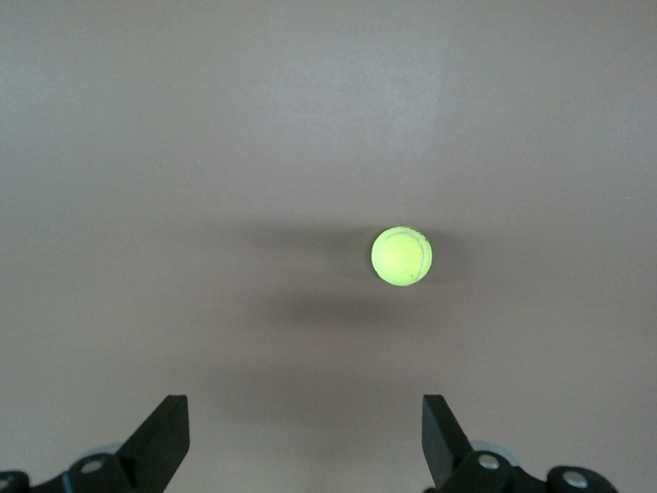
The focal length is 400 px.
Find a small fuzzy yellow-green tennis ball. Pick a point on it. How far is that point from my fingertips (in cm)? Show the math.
Where the fingertips would meet: at (306, 401), depth ≈ 16.4 cm
Small fuzzy yellow-green tennis ball: at (402, 256), depth ≈ 42.1 cm
Forward = object depth − fingertip depth = 42.1 − 16.4 = 25.7 cm
Right of the fingertips ≈ 8.5 cm
Down from the fingertips ≈ -5.7 cm
Straight-line distance = √(forward² + right² + down²) = √(25.7² + 8.5² + (-5.7)²) = 27.7 cm
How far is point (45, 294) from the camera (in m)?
0.504
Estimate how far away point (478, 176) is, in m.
0.441
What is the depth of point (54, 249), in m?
0.490
